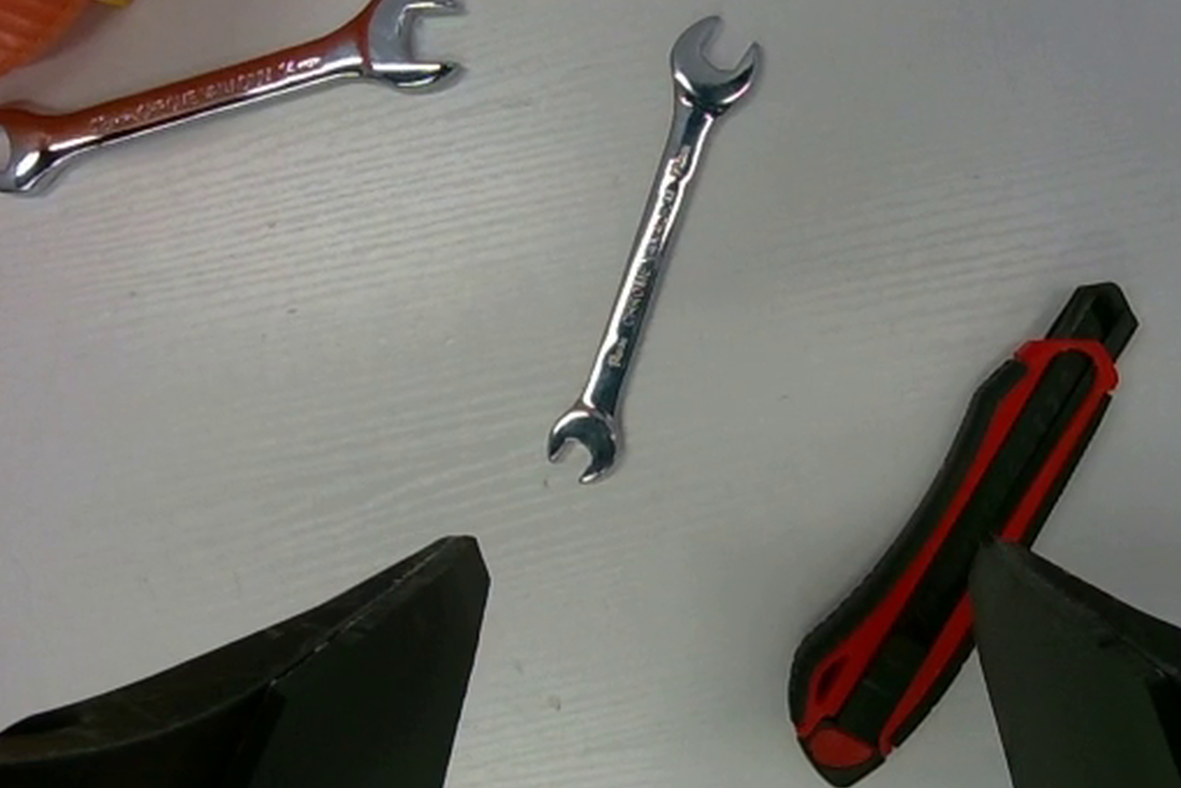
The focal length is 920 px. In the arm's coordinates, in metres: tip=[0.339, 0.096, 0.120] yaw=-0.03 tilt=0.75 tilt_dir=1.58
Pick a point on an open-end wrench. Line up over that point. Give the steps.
Open-end wrench: at (707, 89)
Spot straight below the gripper: (742, 462)
Error right in the picture: about -0.009 m
Error up in the picture: about 0.105 m
Picture right, in the arm's axes = (cos(yaw), sin(yaw)) = (cos(-0.03), sin(-0.03)) = (1.000, -0.030)
Picture up, in the arm's axes = (-sin(yaw), cos(yaw)) = (0.030, 1.000)
Move = error right * picture right + error up * picture up = -0.009 * (1.000, -0.030) + 0.105 * (0.030, 1.000) = (-0.006, 0.105) m
Goal = tip + move = (0.339, 0.096) + (-0.006, 0.105) = (0.333, 0.201) m
Length of the move = sqrt((-0.006)^2 + 0.105^2) = 0.105 m
Lined up already (within 0.02 m)? 0.105 >= 0.02, so no
